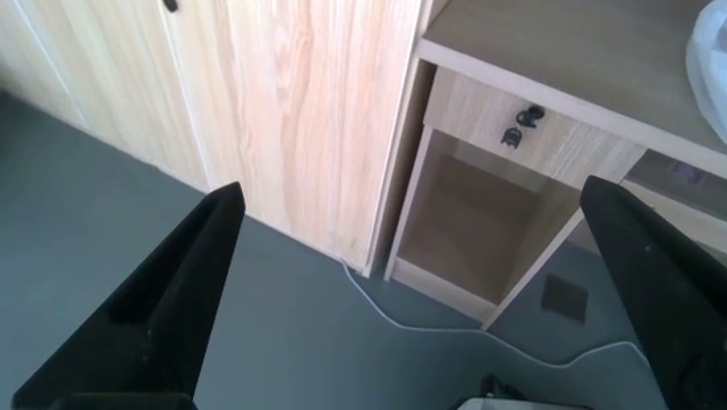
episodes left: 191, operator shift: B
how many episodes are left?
There are 191 episodes left.
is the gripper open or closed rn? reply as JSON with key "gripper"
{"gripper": "open"}
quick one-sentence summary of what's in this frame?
A wrist-camera view looking down past two black gripper fingers at light wood-grain furniture on a grey floor, with a pale cable running across it.
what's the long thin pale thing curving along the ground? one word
Cable
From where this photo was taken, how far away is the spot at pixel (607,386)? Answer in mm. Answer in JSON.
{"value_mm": 1024}
